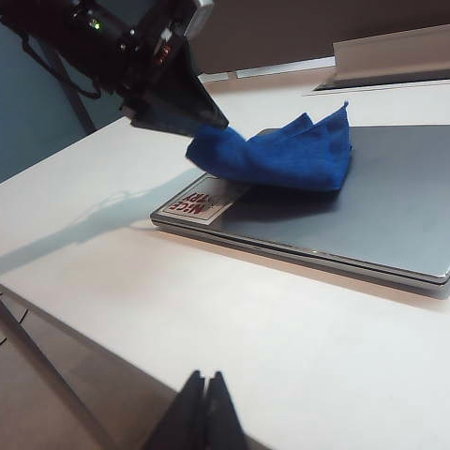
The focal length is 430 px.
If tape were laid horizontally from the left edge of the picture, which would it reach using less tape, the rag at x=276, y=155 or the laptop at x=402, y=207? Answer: The rag.
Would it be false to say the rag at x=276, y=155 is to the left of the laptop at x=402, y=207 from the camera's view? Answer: No.
